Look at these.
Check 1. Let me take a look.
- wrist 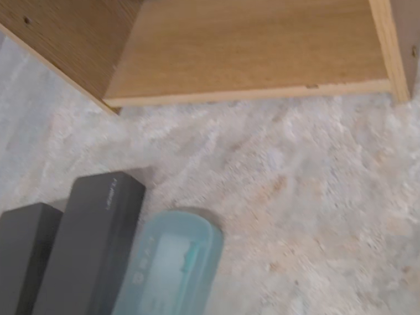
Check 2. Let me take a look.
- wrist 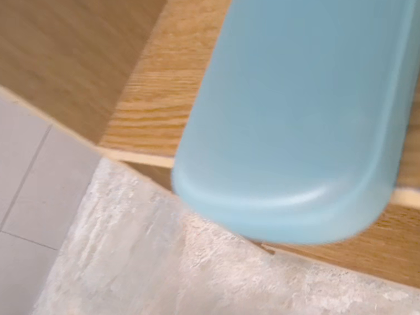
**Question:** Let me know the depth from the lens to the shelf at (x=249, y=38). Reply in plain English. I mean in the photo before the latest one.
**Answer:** 35.9 cm from the camera.

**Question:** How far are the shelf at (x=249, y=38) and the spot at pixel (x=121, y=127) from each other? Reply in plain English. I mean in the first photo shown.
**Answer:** It's about 17.9 cm.

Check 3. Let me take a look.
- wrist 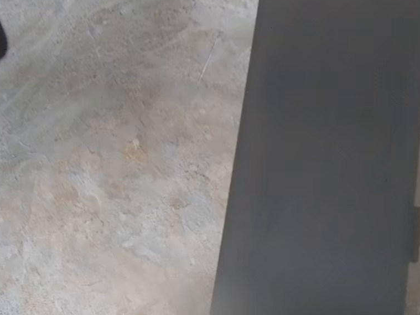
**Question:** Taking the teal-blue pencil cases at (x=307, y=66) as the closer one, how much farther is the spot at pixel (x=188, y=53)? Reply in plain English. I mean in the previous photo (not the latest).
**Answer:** 8.8 cm more distance.

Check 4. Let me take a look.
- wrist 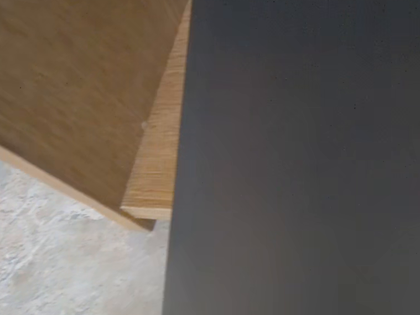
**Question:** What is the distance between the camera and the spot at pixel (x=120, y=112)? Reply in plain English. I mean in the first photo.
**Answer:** That's 47.2 cm.

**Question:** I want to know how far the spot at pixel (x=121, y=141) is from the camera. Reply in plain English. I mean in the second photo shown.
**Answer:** Depth: 20.8 cm.

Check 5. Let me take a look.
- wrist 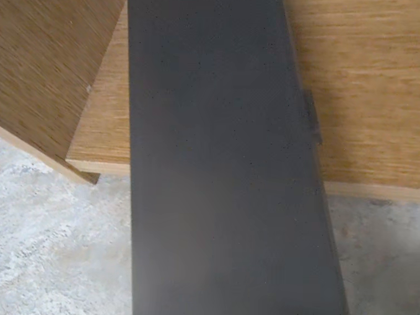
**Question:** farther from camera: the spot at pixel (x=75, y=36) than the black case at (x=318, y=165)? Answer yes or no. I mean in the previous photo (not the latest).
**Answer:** Yes.

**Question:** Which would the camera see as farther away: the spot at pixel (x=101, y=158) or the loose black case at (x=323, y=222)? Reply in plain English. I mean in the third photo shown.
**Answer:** The spot at pixel (x=101, y=158) sits farther back.

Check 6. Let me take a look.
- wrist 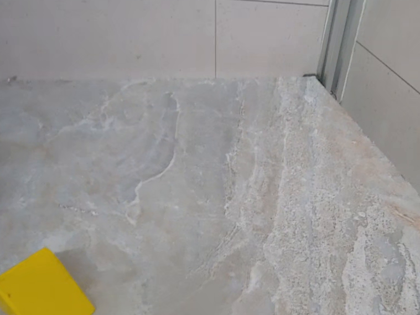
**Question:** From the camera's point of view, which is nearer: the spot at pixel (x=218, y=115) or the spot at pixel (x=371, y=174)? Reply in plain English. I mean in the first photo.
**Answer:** The spot at pixel (x=371, y=174) is nearer.

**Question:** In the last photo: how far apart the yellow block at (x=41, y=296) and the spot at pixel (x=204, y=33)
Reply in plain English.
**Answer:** Roughly 34.0 cm.

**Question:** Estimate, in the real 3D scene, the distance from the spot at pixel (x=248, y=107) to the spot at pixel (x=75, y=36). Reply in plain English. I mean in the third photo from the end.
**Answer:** approx 9.9 cm

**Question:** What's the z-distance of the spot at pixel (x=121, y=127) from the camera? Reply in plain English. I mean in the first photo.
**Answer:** Looks like 45.9 cm.

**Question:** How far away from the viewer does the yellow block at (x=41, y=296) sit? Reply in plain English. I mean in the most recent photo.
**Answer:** That's 22.0 cm.

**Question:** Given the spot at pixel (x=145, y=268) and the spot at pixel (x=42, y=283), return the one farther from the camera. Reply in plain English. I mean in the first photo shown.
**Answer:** The spot at pixel (x=42, y=283) lies farther out.

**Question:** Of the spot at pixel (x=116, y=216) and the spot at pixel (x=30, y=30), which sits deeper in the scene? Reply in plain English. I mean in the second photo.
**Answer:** The spot at pixel (x=116, y=216) is further.

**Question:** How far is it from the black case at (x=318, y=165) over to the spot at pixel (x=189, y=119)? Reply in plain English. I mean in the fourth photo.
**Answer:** 3.7 cm or so.

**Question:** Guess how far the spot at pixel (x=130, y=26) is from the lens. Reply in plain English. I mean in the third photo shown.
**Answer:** The camera is 24.1 cm from the spot at pixel (x=130, y=26).

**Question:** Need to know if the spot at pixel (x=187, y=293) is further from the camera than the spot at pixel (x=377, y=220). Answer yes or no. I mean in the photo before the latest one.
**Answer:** No.

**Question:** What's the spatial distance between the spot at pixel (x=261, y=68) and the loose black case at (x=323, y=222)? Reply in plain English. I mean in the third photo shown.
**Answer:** Roughly 6.9 cm.

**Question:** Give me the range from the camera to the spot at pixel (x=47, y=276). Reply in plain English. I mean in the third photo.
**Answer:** I'd say 21.4 cm.

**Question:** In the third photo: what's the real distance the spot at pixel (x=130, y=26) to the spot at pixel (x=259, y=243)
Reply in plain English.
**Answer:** Somewhere around 14.9 cm.

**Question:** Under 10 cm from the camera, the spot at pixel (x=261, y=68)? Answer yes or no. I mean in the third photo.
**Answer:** No.

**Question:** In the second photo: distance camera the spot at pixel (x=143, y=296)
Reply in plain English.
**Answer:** It's roughly 42.4 cm from the lens.

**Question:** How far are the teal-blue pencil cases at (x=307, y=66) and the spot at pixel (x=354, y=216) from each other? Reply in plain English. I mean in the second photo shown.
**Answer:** Roughly 4.5 cm in a straight line.

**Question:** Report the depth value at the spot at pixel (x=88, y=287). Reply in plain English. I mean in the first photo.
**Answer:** Approximately 34.2 cm.

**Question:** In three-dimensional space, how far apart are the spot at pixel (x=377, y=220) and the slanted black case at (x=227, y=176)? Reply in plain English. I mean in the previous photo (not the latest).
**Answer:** I get 6.9 cm.

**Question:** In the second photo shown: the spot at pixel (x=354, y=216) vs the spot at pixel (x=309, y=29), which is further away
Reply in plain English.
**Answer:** Looks like the spot at pixel (x=309, y=29).

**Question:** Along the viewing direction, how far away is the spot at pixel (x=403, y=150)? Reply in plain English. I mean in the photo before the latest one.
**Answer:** Approximately 13.5 cm.

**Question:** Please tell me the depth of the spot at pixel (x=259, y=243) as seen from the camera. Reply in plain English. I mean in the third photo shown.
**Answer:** I'd estimate 14.5 cm.

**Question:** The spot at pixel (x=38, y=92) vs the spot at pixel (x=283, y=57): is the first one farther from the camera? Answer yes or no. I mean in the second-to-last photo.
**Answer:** Yes.

